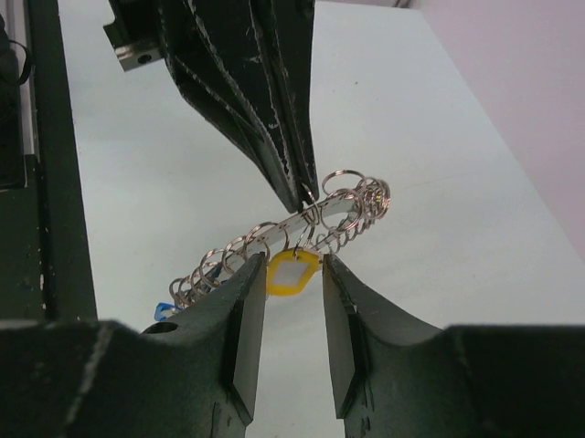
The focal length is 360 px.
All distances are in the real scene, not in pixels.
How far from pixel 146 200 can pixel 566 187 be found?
2.128ft

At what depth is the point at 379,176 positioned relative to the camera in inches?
20.86

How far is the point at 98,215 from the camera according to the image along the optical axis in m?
0.384

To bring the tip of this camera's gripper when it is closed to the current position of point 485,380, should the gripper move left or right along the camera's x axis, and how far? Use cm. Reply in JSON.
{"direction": "right", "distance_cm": 1.8}

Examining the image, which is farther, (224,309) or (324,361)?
(324,361)

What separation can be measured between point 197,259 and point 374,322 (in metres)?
0.340

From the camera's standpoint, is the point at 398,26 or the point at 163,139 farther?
the point at 398,26

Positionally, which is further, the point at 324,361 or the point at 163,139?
the point at 163,139

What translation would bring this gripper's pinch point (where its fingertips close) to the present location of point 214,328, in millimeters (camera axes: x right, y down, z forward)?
(-16, 6, -75)

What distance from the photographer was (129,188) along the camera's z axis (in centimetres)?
40.7

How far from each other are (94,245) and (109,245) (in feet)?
0.046

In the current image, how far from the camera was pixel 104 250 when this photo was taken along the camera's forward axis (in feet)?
1.213

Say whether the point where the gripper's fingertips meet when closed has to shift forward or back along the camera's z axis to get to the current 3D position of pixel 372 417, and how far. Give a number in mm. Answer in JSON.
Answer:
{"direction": "back", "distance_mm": 83}

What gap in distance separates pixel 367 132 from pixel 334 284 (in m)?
0.491

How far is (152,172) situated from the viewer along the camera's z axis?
0.424 metres

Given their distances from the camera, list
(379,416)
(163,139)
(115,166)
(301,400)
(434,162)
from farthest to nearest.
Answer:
(434,162) → (163,139) → (115,166) → (301,400) → (379,416)

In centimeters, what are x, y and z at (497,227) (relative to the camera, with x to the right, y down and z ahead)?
(31.6, 1.0, 55.8)

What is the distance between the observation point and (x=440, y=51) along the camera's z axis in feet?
2.421

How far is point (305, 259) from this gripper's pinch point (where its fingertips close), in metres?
0.020

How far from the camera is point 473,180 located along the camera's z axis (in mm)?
590

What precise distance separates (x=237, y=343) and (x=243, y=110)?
10.1cm

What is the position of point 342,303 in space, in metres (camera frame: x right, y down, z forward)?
(0.012, 0.022, 0.094)

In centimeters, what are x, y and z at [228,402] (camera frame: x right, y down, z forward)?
(-1.3, 3.5, 6.9)

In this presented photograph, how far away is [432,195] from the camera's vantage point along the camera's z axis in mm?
545

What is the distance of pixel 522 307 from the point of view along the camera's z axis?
0.500 meters

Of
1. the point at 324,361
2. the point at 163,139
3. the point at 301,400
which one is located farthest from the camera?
the point at 163,139

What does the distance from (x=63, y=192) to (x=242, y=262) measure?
31.8cm
